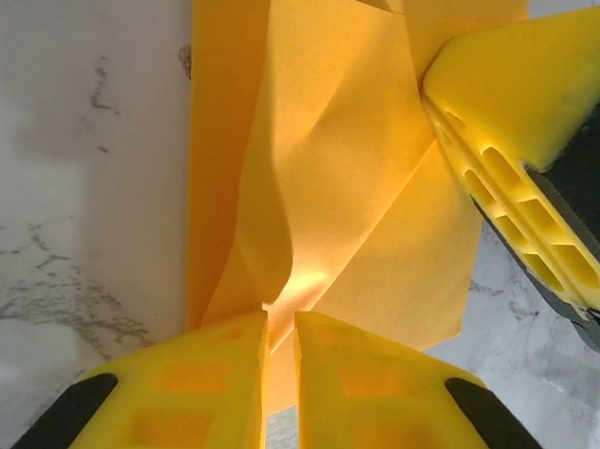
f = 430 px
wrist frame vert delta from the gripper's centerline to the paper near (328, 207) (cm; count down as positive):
-2.5
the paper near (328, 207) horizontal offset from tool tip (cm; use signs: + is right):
1.0
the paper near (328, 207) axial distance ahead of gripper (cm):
1.4
